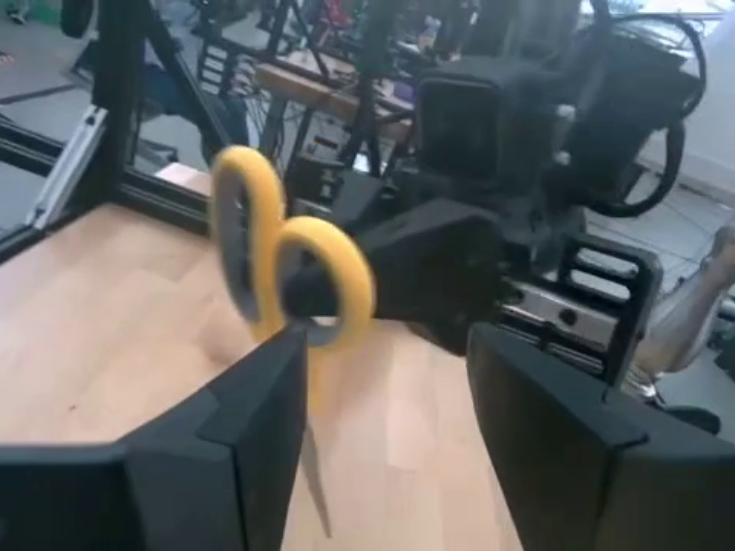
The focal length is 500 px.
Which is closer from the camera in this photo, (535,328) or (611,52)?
(535,328)

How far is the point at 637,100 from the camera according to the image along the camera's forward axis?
0.238 metres

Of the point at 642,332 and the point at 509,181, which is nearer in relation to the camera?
the point at 642,332

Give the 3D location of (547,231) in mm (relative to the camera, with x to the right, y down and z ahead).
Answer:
(79, -19, 223)

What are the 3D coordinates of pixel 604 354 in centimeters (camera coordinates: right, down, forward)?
(8.8, 2.9, 18.9)

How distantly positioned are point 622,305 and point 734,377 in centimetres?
361.6

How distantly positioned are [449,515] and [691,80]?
0.319m

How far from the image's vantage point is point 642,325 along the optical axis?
0.590 ft

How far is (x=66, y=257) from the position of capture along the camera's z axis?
1.524 ft

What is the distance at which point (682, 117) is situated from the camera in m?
0.245

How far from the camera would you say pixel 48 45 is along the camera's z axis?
135.50 inches

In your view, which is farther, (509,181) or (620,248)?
(509,181)

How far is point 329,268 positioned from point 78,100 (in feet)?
11.043

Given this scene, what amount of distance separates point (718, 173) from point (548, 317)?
245mm

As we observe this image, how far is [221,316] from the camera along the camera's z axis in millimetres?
480

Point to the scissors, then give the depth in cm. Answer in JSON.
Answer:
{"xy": [291, 276], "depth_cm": 16.5}

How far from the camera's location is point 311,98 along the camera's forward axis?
165.6 cm

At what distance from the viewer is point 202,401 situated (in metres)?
0.069
